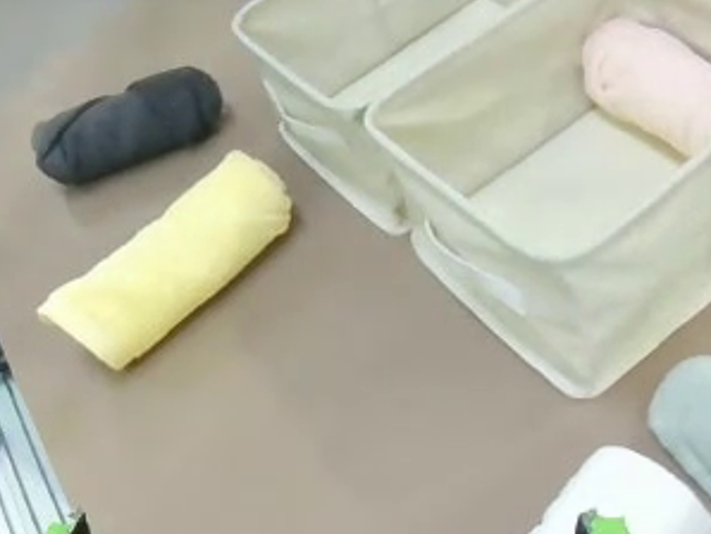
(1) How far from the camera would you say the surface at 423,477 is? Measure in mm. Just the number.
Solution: 579
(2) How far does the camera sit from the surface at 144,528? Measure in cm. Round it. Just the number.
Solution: 62
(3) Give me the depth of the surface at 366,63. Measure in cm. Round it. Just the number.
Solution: 87
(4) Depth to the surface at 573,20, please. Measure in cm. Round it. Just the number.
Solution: 67
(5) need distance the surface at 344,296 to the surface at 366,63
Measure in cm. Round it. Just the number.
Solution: 28
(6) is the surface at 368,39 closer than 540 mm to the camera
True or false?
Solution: false
